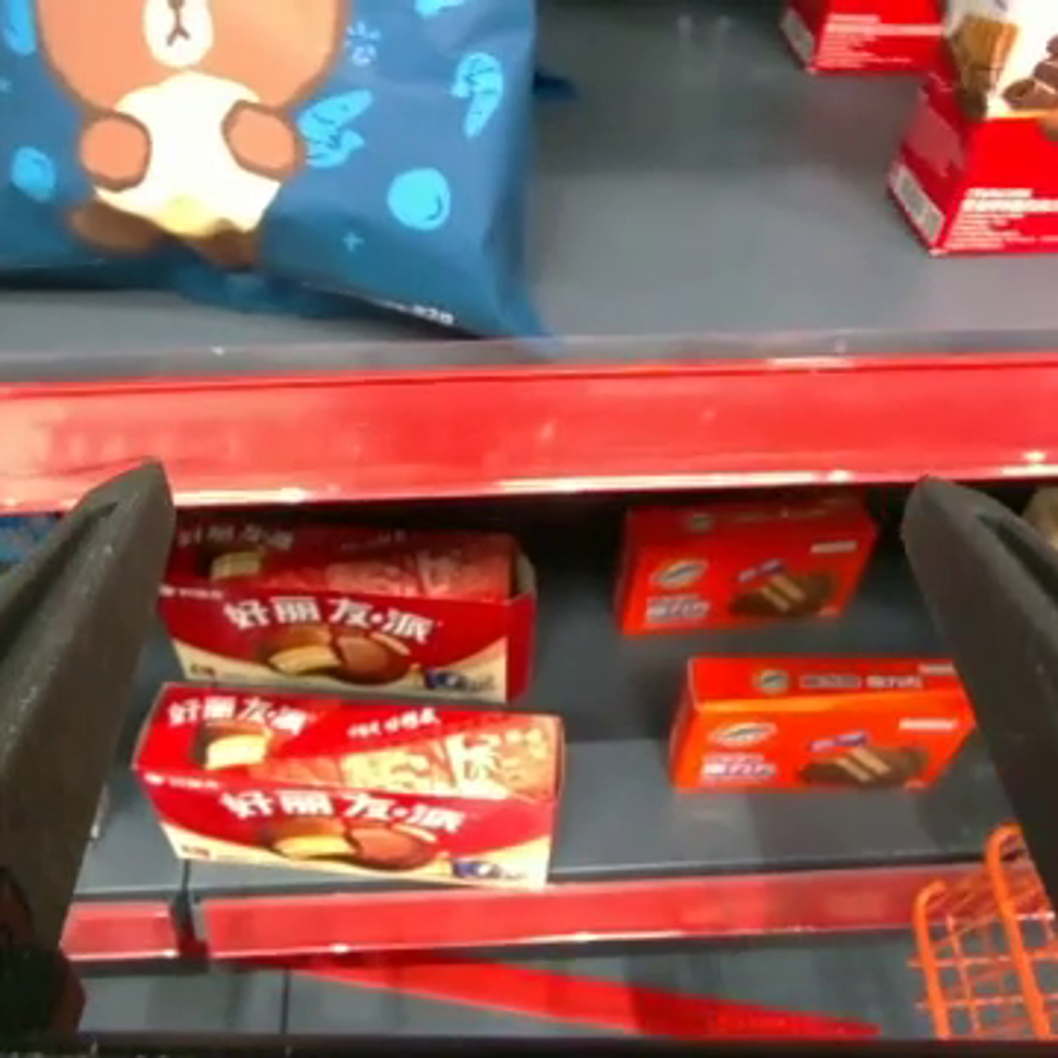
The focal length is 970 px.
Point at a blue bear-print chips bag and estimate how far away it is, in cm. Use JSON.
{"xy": [236, 151], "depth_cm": 24.4}
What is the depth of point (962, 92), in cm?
29.6
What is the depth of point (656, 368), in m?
0.286
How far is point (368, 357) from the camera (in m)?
0.280
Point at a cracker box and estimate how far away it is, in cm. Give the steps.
Location: (401, 792)
Opposite edges: (135, 769), (557, 803)
Apparent span = √((557 − 135)² + (803 − 769)²) = 423 px
Actual span ≈ 22.6 cm
Distance from the camera = focal length × actual span / apparent span = 970 × 22.6 / 423 = 51.8 cm
